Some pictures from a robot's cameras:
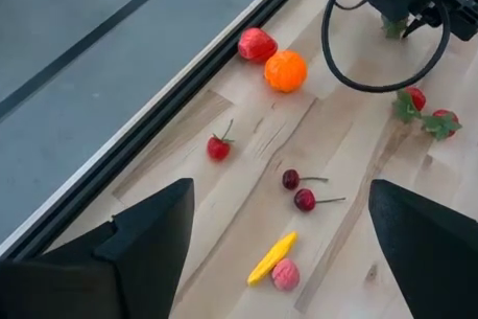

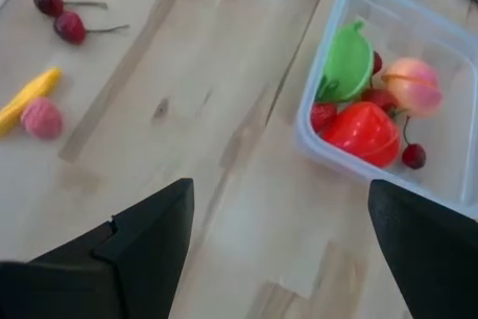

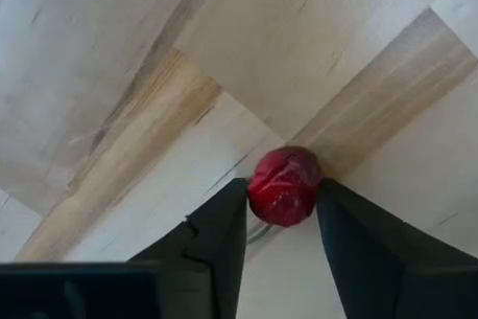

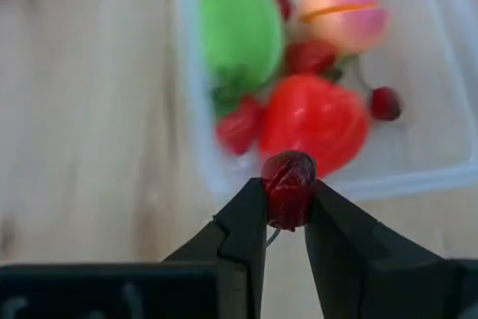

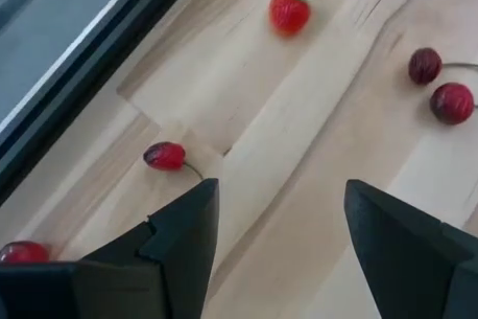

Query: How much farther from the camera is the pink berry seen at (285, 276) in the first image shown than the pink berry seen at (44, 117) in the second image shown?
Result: 7.6 cm
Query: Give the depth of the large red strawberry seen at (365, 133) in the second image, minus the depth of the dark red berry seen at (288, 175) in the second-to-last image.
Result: 16.8 cm
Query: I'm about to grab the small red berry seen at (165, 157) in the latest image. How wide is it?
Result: Roughly 1.7 cm
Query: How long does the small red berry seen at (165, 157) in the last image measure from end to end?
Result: Roughly 2.4 cm
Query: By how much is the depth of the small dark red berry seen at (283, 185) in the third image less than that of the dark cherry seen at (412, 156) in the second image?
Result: 22.1 cm
